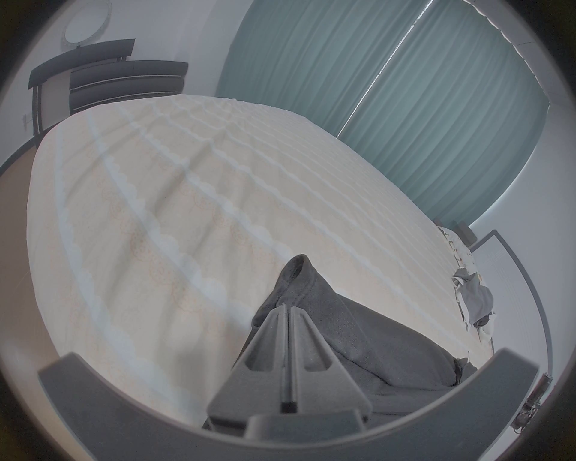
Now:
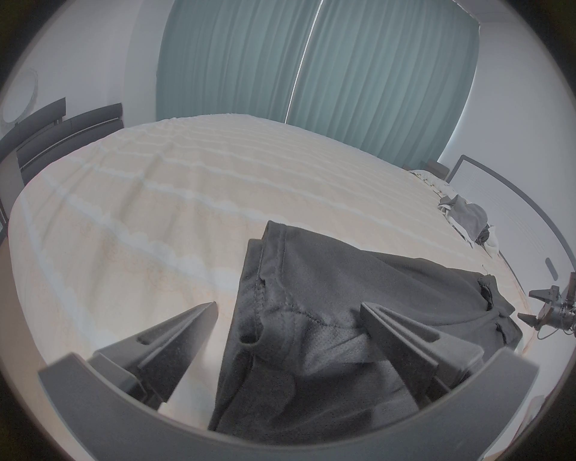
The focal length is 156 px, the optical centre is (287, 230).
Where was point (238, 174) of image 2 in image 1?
[280, 195]
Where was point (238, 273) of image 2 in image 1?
[253, 312]
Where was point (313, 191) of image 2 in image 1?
[345, 237]
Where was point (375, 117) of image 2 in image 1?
[425, 161]
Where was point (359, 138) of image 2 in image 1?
[403, 176]
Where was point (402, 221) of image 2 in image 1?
[413, 290]
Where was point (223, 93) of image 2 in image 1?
[287, 88]
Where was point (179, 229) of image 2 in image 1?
[210, 246]
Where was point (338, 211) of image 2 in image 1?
[360, 267]
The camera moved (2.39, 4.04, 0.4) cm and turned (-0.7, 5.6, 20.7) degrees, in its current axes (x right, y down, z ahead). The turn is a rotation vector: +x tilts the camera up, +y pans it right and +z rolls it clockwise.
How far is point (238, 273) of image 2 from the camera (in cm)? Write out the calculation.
Same point in image 1: (253, 312)
Lens distortion: too large to triangulate
Estimated depth ≈ 11.0 cm
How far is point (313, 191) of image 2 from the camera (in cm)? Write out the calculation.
Same point in image 1: (345, 237)
Lens distortion: small
With the camera's turn undone = (345, 237) rotated by (0.7, -5.6, -20.7) degrees = (327, 217)
Shift in y = 217 − 191 = 26 px
Pixels from centre = 217 − 230 = -13 px
Depth = (focal length × move down − pixels from centre × move ahead) / shift = (156 × 4.04 − (-13) × 0.4) / 26 = (630.24 − (-5.2)) / 26 = 635.44 / 26 = 24.4 cm
